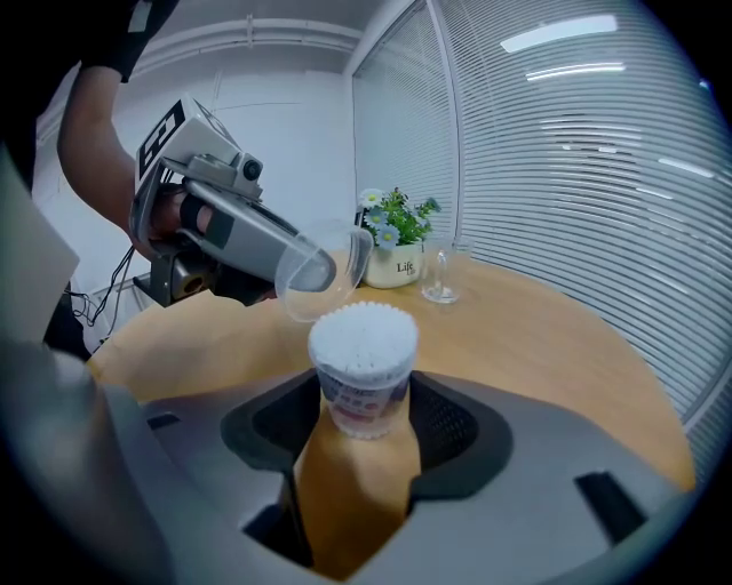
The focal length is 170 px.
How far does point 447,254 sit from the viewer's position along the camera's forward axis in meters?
0.23

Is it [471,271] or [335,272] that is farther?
[471,271]

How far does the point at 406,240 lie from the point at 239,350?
309mm

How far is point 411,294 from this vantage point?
30.5 centimetres

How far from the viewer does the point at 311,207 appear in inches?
60.86

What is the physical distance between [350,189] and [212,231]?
1721 millimetres

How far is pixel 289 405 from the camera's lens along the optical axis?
2.53 inches

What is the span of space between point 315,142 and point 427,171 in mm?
1239

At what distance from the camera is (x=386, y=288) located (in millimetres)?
327

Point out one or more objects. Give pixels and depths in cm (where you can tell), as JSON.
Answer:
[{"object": "clear lid", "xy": [311, 264]}, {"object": "cotton swab container", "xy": [364, 354], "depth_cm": 7.4}]

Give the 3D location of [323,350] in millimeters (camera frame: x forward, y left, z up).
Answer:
(76, 20, -29)

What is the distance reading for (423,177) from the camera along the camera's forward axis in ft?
2.58

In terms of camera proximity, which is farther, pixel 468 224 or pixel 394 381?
pixel 468 224

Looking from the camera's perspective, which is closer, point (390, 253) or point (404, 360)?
point (404, 360)

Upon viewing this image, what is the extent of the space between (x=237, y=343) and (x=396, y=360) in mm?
205

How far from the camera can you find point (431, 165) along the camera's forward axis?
28.24 inches

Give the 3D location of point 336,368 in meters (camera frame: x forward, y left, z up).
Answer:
(0.069, 0.013, -0.034)

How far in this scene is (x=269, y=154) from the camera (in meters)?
1.26
